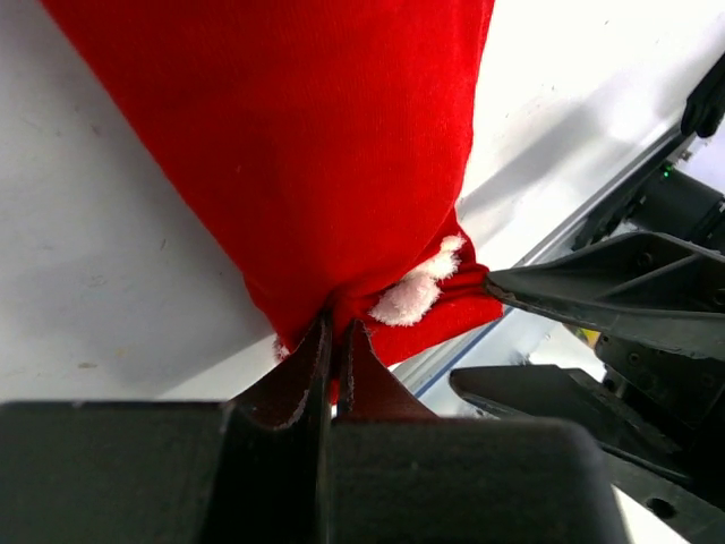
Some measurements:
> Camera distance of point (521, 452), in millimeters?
31 millimeters
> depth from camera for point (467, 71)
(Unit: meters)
0.106 meters
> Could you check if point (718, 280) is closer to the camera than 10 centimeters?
No
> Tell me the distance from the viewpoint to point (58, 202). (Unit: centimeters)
7.4 centimeters
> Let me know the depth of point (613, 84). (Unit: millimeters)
220 millimeters
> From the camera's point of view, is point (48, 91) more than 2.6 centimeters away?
Yes
